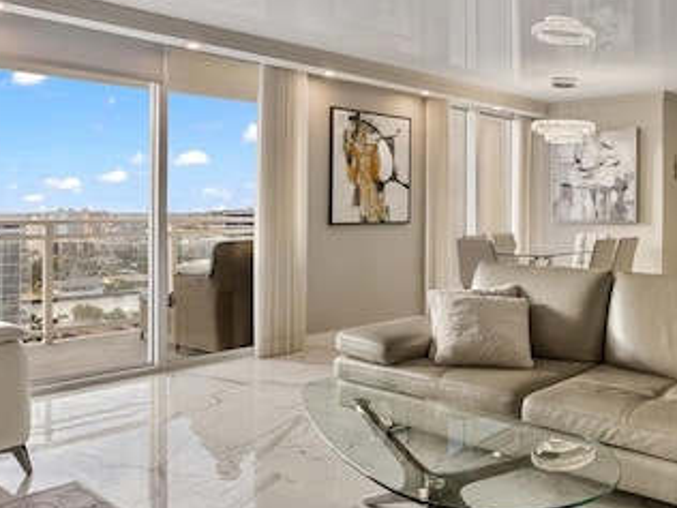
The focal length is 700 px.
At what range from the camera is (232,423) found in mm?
4011

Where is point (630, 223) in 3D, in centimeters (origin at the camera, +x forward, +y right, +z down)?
(792, 343, -35)

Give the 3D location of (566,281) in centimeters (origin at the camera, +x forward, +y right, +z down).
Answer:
(359, 120, 15)

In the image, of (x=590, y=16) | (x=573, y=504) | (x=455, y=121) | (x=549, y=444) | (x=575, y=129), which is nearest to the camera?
(x=573, y=504)

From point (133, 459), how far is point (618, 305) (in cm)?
246

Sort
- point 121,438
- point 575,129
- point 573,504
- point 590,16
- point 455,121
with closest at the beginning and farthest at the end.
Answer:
1. point 573,504
2. point 121,438
3. point 590,16
4. point 575,129
5. point 455,121

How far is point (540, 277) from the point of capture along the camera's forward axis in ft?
12.2

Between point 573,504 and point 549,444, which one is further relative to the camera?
point 549,444

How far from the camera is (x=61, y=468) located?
11.2 feet

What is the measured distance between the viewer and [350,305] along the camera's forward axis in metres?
6.58

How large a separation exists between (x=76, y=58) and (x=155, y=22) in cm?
57

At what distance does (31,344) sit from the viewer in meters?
5.19

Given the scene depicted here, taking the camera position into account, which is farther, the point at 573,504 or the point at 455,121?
the point at 455,121

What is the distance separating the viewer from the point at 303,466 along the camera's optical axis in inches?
131

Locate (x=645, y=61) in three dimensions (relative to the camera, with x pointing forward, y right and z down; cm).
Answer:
(601, 276, -173)

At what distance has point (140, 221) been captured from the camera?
5252mm

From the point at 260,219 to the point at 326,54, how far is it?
1.45 m

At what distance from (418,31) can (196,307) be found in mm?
2725

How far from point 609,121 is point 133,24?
565 centimetres

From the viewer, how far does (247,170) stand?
5774 millimetres

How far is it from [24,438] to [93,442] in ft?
1.57

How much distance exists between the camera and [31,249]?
188 inches

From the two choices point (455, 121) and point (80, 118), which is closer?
point (80, 118)
